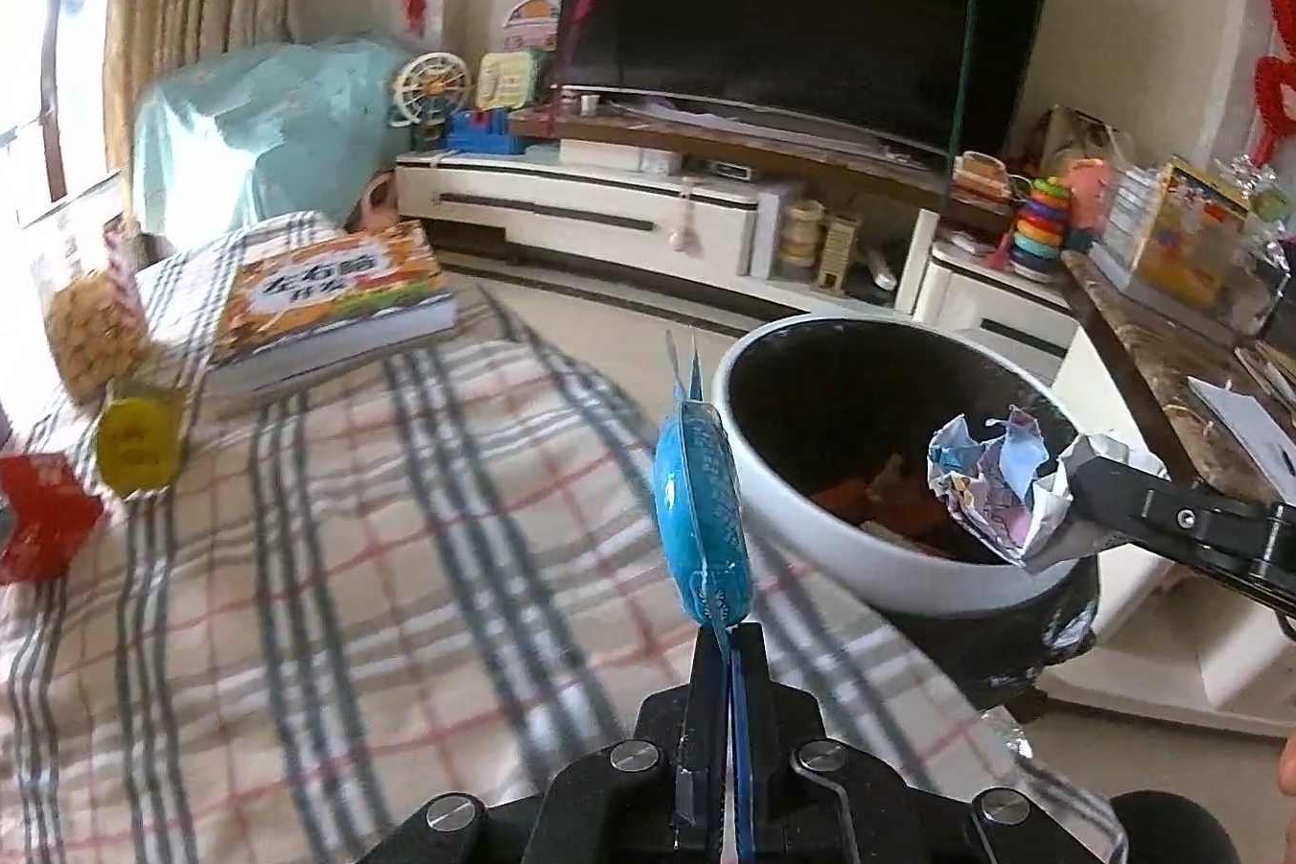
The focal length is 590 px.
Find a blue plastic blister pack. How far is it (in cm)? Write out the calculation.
Location: (700, 512)
Opposite edges: (664, 551), (745, 539)
Apparent size = √((745 - 664)² + (551 - 539)²) = 82 px
Actual size ≈ 1.5 cm
Distance = focal length · actual size / apparent size = 590 · 1.5 / 82 = 10.8 cm
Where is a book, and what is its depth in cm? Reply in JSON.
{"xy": [329, 301], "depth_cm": 29.6}
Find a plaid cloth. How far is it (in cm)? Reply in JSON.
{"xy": [367, 629], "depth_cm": 17.8}
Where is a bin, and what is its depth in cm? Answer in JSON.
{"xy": [846, 550], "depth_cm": 21.1}
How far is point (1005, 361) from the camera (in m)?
0.326
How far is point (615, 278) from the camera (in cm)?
148.7
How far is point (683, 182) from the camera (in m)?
1.289
